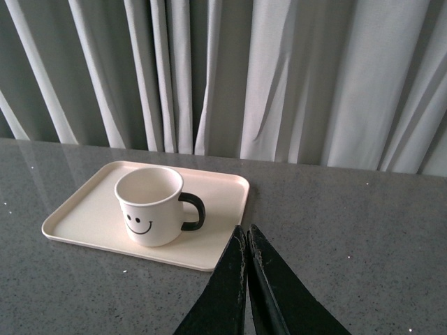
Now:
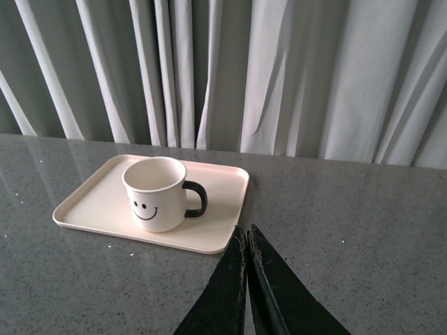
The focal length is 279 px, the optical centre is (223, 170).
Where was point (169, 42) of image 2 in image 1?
[166, 44]
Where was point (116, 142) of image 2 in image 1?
[111, 146]
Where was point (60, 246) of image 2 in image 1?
[49, 262]
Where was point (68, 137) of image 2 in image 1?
[61, 142]
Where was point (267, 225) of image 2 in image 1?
[268, 238]
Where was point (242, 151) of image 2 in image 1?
[241, 157]
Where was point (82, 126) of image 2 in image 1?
[77, 131]
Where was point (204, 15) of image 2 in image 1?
[202, 16]
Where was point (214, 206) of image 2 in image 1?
[213, 218]
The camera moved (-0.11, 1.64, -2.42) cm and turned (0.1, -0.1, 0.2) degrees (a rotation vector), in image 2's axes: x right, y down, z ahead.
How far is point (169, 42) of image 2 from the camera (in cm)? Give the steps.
Same point in image 1: (166, 44)
Lens distortion: small
With the camera's turn undone = (166, 44) rotated by (-0.1, 0.1, -0.2) degrees = (166, 45)
Disparity in x = 166 - 169 = -3 px, too small to triangulate
Estimated depth ≈ 54.1 cm
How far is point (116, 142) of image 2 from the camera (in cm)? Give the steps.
Same point in image 1: (111, 146)
Lens distortion: small
With the camera's turn undone = (111, 146) rotated by (-0.1, 0.1, -0.2) degrees = (111, 147)
Disparity in x = 111 - 116 = -5 px, too small to triangulate
Estimated depth ≈ 71.6 cm
